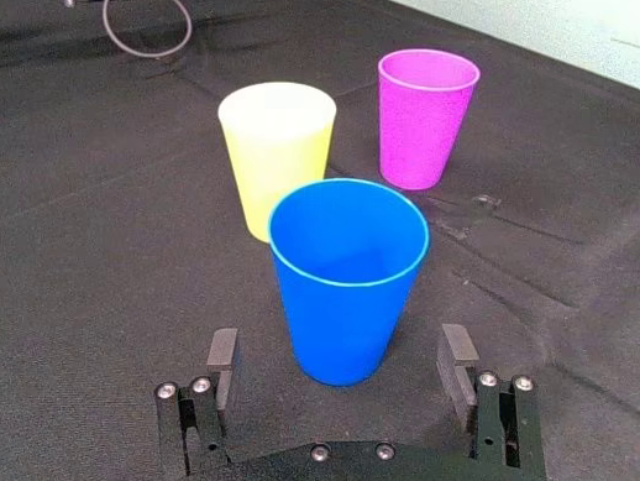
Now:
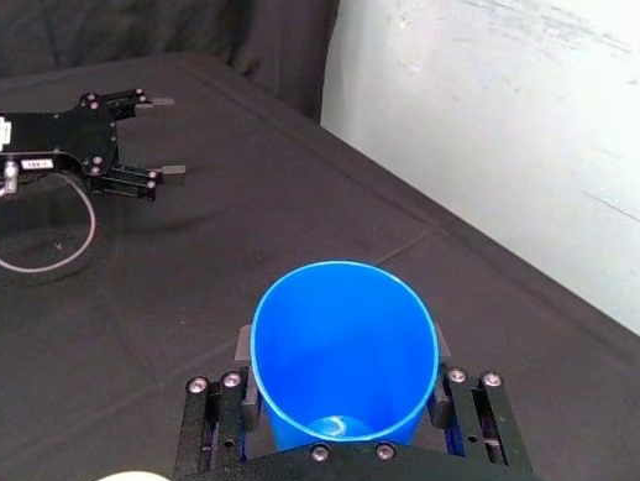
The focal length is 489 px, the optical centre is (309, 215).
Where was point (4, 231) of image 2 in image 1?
[108, 52]
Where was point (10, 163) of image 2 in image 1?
out of view
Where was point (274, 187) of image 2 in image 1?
[331, 24]
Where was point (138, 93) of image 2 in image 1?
out of view
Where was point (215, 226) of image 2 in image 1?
[285, 46]
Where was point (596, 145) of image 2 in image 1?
out of view
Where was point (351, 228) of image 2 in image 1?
[403, 45]
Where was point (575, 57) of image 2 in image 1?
out of view
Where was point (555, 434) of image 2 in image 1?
[593, 145]
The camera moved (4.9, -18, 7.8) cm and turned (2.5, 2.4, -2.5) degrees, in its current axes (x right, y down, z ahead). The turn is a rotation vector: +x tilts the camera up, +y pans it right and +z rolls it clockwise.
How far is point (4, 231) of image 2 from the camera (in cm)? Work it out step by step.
Match in image 1: (108, 52)
Lens distortion: small
Without the rotation = (108, 52) rotated by (-2.5, -2.4, 2.5) degrees = (94, 64)
Shift in y = 64 - 231 = -167 px
Pixels from centre = 64 - 215 = -151 px
Depth = (focal length * move down - pixels from centre * move ahead) / shift = (489 * (-18) - (-151) * 7.8) / (-167) = (-8802 - (-1177.8)) / (-167) = -7624.2 / (-167) = 45.7 cm
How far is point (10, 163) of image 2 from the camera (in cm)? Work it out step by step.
Match in image 1: out of view, so can't triangulate
Estimated depth ≈ 36.0 cm
